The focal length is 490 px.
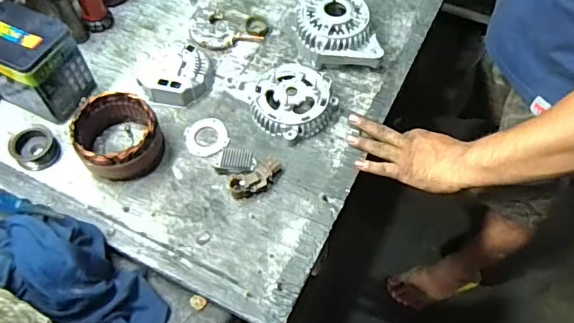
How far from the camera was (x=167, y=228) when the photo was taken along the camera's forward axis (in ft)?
2.17

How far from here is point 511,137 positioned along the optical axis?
59.8 cm

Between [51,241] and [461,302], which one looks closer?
[51,241]

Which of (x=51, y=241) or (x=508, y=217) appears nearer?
(x=51, y=241)

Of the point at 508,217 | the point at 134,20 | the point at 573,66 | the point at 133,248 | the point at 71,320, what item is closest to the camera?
the point at 71,320

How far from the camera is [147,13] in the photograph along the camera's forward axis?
0.87 metres

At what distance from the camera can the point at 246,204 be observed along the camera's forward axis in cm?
68.0

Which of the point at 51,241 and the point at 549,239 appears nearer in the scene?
the point at 51,241

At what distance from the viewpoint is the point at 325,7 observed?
30.65 inches

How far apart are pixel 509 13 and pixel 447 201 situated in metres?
0.81

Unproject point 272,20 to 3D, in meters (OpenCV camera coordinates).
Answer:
(-0.024, -0.243, 0.856)

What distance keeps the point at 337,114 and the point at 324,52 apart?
10.1cm

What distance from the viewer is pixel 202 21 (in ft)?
2.72

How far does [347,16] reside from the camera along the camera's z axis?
77.6cm

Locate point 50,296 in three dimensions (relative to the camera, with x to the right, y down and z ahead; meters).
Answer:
(-0.267, 0.152, 0.557)

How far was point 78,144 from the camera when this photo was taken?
2.144 ft

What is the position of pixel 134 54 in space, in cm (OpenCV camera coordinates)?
(-24.2, -17.0, 78.5)

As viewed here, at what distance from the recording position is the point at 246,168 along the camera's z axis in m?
0.68

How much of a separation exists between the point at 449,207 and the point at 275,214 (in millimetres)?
1031

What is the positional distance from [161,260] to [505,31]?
2.237 ft

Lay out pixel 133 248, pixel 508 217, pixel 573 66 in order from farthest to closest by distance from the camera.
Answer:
pixel 508 217, pixel 573 66, pixel 133 248

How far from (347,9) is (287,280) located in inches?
16.96

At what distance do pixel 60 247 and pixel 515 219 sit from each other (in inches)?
36.87
